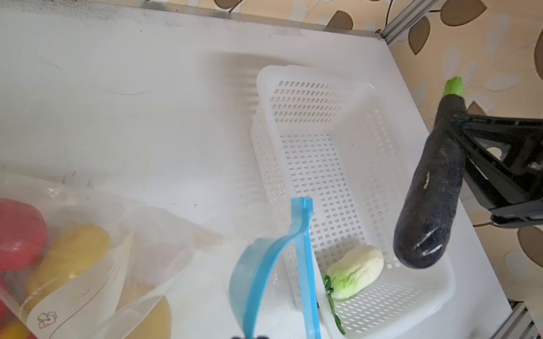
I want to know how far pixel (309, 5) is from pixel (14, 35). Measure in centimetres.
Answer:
54.5 centimetres
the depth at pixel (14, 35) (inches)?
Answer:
13.8 inches
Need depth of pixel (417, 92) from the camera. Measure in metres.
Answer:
0.880 metres
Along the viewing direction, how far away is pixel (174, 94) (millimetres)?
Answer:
439 millimetres
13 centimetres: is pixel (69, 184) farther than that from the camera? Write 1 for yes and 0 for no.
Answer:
1
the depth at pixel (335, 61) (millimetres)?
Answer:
696 millimetres
